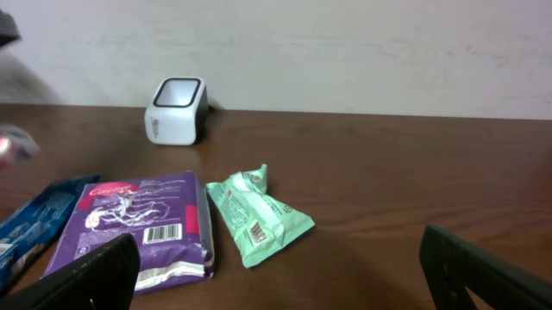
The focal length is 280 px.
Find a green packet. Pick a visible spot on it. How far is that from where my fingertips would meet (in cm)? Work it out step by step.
Where the fingertips would meet: pixel (272, 256), depth: about 9.5 cm
Green packet: pixel (258, 215), depth: about 29.1 cm
Forward = object depth - fingertip depth = 29.1 - 9.5 = 19.6 cm
Right of the fingertips: about -1.6 cm
Down from the fingertips: about 3.0 cm
Distance = sqrt(forward^2 + right^2 + down^2) = sqrt(19.6^2 + (-1.6)^2 + 3.0^2) = 19.9 cm
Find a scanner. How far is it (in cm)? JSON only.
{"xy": [176, 110], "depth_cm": 46.1}
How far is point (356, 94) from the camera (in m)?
0.576
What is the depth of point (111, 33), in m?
0.560
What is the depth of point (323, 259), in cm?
28.4
